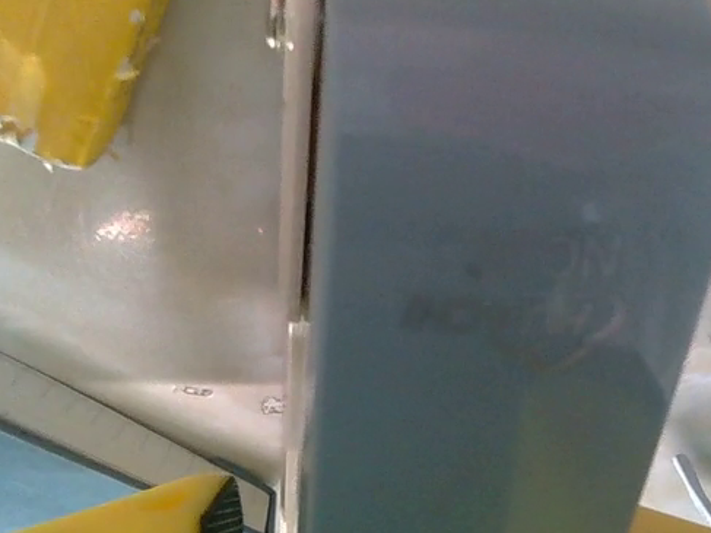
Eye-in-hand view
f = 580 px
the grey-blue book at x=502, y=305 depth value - 5 centimeters
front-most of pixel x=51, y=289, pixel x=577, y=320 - Pixel x=577, y=320
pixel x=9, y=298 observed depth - 10 centimeters
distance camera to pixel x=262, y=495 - 12 centimeters
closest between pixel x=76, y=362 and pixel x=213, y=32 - Pixel x=213, y=32
